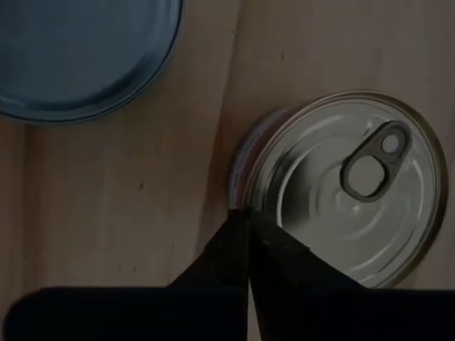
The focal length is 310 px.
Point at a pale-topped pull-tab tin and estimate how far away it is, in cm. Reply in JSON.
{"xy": [366, 230], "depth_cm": 11.5}
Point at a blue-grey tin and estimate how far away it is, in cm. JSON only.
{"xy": [49, 61], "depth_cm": 9.1}
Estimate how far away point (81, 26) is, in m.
0.091
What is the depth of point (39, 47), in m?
0.090
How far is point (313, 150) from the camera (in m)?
0.106
